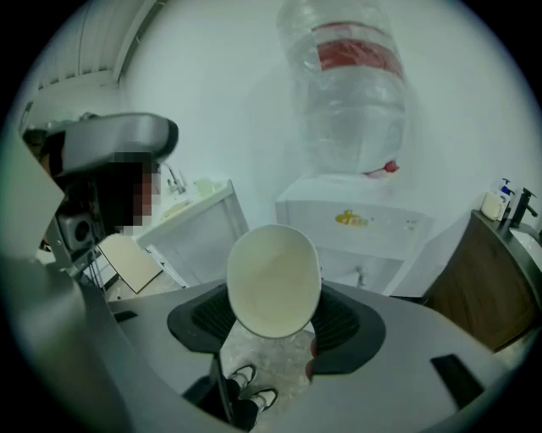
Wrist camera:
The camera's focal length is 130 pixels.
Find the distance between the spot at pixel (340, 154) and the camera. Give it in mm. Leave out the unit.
208
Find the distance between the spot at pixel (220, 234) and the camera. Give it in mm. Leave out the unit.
619
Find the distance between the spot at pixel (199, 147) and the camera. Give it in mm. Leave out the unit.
610
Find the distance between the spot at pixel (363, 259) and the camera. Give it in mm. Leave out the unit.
237
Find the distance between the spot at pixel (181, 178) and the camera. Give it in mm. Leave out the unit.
821
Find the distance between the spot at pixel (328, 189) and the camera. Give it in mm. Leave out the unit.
227
